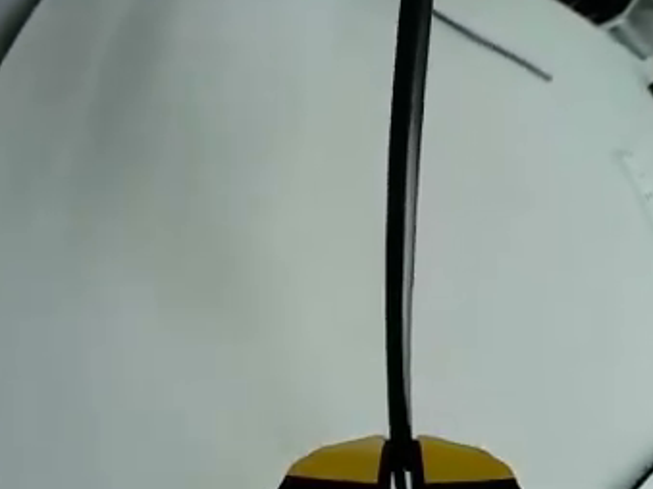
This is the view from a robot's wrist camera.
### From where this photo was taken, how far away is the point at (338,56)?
26.3 centimeters

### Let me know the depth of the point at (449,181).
24.0 centimeters

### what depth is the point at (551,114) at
34.5 centimeters

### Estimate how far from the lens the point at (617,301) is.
25.1 centimeters

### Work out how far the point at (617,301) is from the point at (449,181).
16.6 centimeters

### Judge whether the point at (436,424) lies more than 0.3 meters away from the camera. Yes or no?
no

